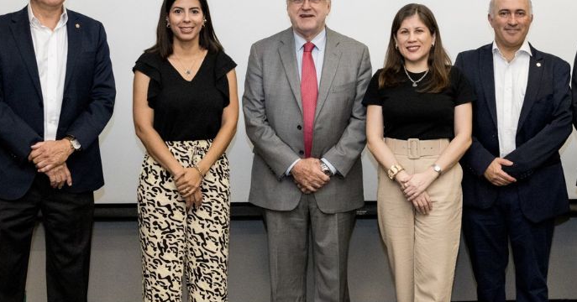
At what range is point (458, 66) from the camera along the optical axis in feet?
11.4

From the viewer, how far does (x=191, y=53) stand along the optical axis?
11.1ft

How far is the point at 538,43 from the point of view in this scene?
4.13 metres

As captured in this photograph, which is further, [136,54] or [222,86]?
[136,54]

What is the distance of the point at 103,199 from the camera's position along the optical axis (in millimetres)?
4277

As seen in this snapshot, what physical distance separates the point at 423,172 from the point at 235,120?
0.79 m

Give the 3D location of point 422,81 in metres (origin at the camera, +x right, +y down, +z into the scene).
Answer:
(0.53, -0.27, 3.24)

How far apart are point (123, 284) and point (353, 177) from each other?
1.55 metres

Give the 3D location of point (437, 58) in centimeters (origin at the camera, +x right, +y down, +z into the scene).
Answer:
(59, -37, 325)

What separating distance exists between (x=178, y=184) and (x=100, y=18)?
4.39ft

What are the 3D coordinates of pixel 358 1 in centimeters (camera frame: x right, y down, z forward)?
(35, -75, 414)

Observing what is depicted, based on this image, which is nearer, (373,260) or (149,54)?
(149,54)

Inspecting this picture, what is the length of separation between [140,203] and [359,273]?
56.3 inches

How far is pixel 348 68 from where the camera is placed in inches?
136

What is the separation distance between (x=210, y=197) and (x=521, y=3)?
4.81 feet

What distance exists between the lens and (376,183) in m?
4.30

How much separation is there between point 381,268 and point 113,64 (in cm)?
171

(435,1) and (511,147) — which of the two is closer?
(511,147)

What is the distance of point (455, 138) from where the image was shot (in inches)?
127

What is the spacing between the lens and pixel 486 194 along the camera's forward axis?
3.35 m

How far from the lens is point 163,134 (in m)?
3.33
